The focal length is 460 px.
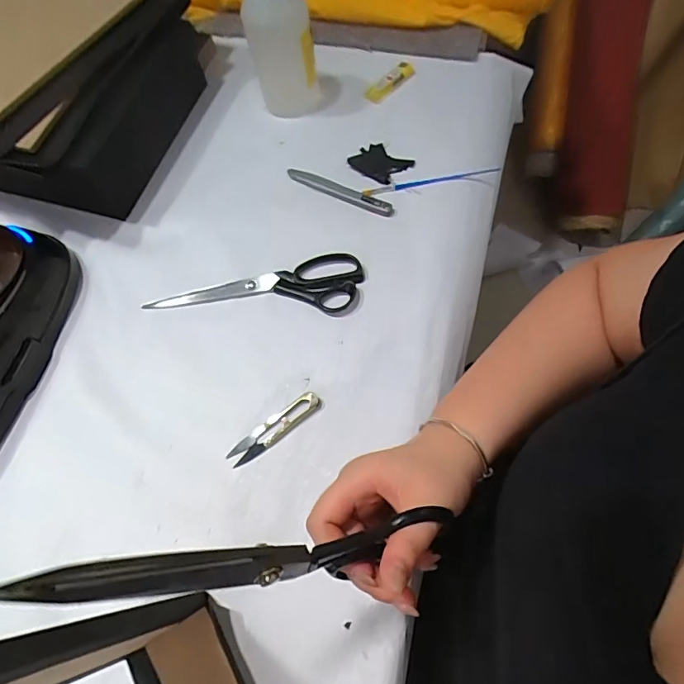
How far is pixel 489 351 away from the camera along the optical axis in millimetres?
402

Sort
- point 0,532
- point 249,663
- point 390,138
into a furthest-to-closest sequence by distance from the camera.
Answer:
point 390,138, point 0,532, point 249,663

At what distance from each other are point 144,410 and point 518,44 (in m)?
0.72

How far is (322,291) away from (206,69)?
1.337ft

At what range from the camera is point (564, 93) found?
3.806 feet

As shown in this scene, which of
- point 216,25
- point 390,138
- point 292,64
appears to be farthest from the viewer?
point 390,138

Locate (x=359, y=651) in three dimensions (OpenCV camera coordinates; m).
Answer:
(0.014, 0.251, 0.376)

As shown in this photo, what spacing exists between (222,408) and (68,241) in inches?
11.50

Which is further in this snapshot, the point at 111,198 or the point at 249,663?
the point at 111,198

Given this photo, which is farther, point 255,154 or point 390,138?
point 390,138

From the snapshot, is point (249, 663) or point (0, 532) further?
point (0, 532)

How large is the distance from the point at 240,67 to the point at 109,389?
1.526 feet

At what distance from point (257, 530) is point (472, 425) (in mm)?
213

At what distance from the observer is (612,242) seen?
4.342 feet

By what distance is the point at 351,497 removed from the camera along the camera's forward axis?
0.30 metres

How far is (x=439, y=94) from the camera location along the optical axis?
701 millimetres

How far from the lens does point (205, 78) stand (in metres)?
0.66

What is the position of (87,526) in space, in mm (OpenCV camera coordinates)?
(-231, 168, 422)

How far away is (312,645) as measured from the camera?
14.89 inches

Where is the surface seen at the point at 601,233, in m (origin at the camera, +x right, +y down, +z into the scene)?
(0.709, -0.296, 1.264)

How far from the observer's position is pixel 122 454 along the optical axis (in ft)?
1.49

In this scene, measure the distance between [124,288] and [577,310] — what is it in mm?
473

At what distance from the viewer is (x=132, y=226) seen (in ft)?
1.85
